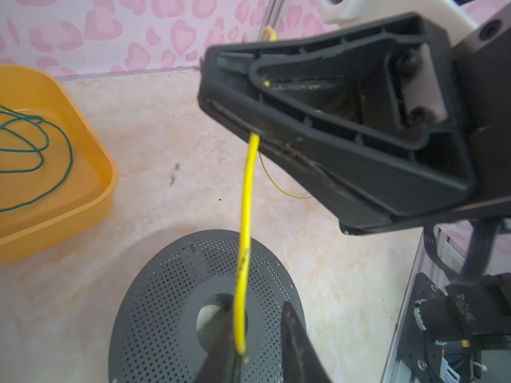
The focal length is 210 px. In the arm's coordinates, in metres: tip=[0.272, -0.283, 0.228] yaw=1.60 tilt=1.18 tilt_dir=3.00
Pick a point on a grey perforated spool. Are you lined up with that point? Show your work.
Grey perforated spool: at (168, 298)
Spot straight below the gripper: (197, 349)
Offset right in the picture ≈ -0.037 m
Offset up in the picture ≈ 0.040 m
Picture right, in the arm's axes = (cos(yaw), sin(yaw)) = (cos(1.60), sin(1.60)) = (-0.029, 1.000)
Picture up, in the arm's axes = (-sin(yaw), cos(yaw)) = (-1.000, -0.029)
Move = offset right × picture right + offset up × picture up = -0.037 × (-0.029, 1.000) + 0.040 × (-1.000, -0.029) = (-0.039, -0.038) m
Target = tip + move = (0.272, -0.283) + (-0.039, -0.038) = (0.233, -0.321) m
Length of the move = √((-0.039)² + (-0.038)²) = 0.054 m
Lined up (within 0.02 m)? 0.054 ≥ 0.02, so no
